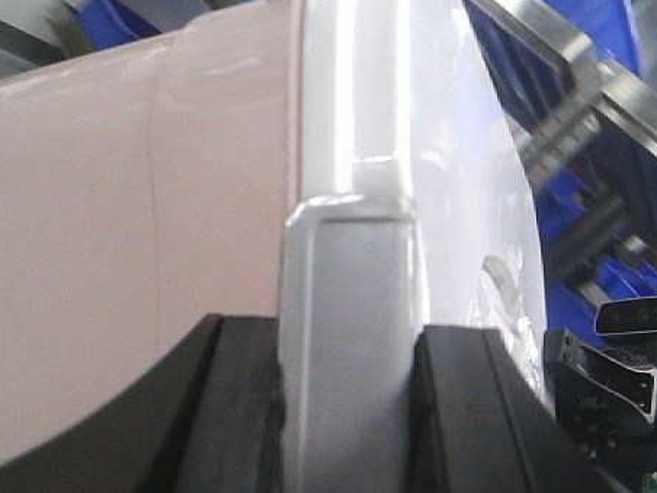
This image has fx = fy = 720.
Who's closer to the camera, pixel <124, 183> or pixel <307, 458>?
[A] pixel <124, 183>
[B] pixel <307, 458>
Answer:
B
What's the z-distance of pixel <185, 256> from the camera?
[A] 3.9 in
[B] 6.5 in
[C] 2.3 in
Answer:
B
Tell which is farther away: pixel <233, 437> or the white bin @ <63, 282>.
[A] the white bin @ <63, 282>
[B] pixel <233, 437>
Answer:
A
